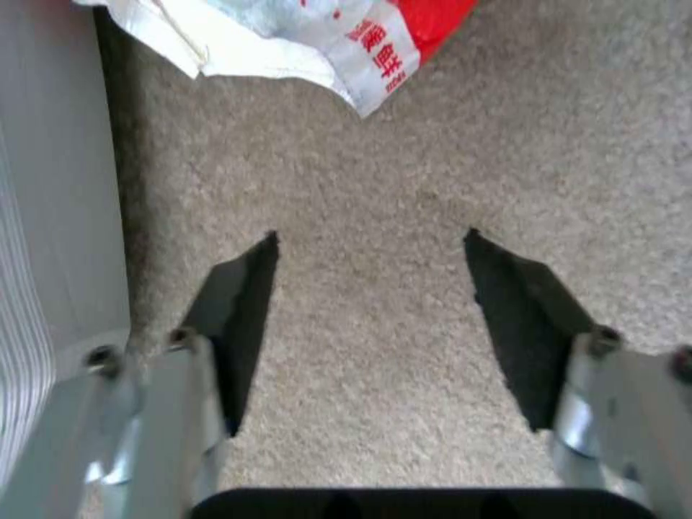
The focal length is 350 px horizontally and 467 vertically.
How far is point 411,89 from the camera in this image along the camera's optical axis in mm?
142

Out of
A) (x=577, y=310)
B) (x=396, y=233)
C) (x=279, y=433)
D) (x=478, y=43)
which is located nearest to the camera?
(x=577, y=310)

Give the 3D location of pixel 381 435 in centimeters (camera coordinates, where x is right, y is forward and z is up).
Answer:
(1.8, 19.1, -7.2)

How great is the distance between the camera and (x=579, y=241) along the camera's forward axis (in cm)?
13.9

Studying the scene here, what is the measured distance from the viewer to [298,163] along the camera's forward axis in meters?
0.162

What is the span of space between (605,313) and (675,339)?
0.024m

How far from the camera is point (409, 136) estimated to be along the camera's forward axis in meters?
0.146

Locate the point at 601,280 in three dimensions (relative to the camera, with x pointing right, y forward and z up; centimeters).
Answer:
(10.2, 14.0, -0.6)

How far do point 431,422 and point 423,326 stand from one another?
4.1 cm

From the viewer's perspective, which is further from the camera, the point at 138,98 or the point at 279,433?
the point at 279,433

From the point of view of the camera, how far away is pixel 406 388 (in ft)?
0.588

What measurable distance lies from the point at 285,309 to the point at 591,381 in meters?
0.139

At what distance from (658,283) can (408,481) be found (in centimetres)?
13.4

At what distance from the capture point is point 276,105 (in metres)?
0.158

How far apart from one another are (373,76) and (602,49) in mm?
83

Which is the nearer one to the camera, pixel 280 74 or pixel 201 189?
pixel 280 74

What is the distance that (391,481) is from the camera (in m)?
0.196

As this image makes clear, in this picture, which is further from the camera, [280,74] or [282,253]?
[282,253]

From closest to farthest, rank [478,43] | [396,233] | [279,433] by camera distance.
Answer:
[478,43]
[396,233]
[279,433]

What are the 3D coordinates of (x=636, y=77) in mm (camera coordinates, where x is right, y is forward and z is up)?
(100, 121, 47)

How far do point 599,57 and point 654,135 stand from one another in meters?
0.029

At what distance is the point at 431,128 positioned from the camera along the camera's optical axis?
0.144m

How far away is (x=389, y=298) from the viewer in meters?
0.168
